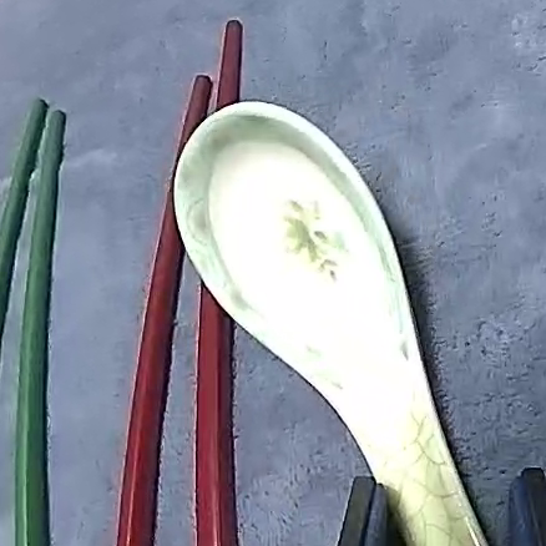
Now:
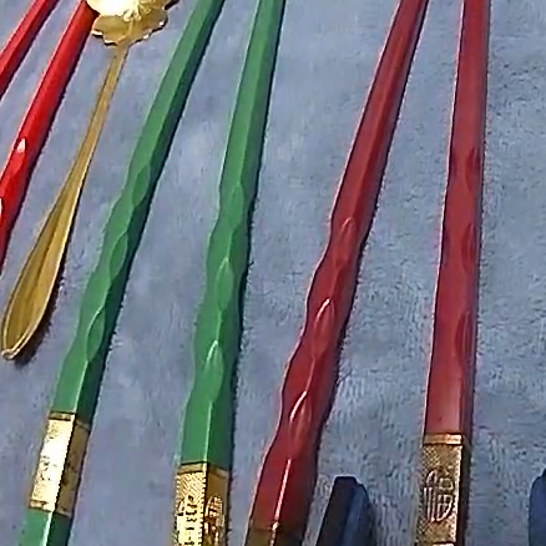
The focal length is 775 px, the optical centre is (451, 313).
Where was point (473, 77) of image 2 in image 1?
[217, 451]
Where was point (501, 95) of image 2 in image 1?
[249, 466]
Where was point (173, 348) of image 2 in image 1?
out of view
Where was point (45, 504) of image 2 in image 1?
out of view
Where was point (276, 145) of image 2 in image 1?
out of view
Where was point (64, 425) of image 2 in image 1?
out of view
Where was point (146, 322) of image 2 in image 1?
out of view
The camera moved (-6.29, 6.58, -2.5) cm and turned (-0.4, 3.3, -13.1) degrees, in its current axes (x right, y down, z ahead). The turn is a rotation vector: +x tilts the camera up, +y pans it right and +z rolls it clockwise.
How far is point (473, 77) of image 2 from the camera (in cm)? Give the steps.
Same point in image 1: (217, 451)
Lens distortion: too large to triangulate
Depth ≈ 16.5 cm
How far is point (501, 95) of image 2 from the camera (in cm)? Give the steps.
Same point in image 1: (249, 466)
Lens distortion: too large to triangulate
Depth ≈ 16.3 cm
